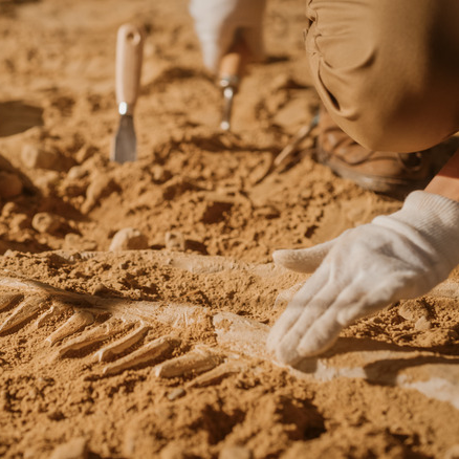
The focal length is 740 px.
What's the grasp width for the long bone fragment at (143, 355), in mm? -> 15
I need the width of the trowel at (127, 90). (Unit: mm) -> 27
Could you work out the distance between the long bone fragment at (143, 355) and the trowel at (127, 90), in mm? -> 439
